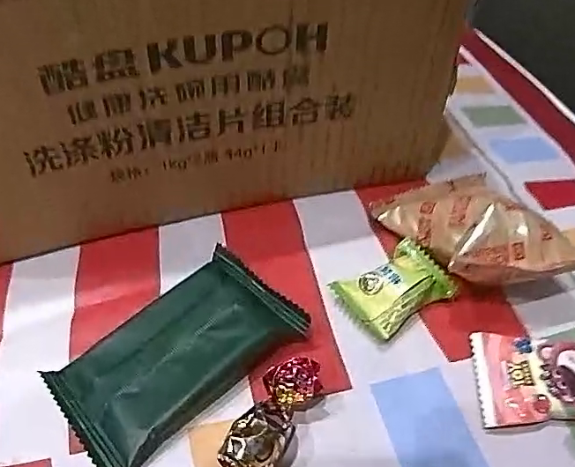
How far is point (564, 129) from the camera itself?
31.4 centimetres

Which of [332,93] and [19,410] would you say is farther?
[332,93]

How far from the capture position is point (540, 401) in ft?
0.566

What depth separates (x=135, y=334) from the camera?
0.622 ft

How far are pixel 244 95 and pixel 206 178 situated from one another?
0.043 meters

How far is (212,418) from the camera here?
0.578 ft

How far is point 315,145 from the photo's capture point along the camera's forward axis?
230 millimetres

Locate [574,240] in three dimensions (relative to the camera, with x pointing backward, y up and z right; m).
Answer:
(-0.244, 0.003, 0.142)

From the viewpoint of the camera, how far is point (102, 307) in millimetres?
209

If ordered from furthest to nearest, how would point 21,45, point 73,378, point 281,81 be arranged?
point 281,81 → point 73,378 → point 21,45

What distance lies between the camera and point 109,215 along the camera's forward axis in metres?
0.225

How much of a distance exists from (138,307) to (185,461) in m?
0.068

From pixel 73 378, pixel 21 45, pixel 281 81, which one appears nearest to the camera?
pixel 21 45

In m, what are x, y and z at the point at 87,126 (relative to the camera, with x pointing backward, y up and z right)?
(-0.189, 0.042, -0.072)

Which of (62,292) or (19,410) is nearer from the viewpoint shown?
(19,410)

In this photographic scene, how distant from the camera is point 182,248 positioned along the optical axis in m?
0.231

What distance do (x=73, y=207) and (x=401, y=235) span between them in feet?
0.455

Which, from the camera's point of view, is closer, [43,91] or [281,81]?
[43,91]

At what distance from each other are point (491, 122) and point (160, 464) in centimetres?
26.6

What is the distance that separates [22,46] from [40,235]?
0.092m

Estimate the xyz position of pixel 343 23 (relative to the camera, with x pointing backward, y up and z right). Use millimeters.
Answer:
(-188, 78, 20)

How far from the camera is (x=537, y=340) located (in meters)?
0.193

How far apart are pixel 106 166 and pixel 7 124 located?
0.044 meters
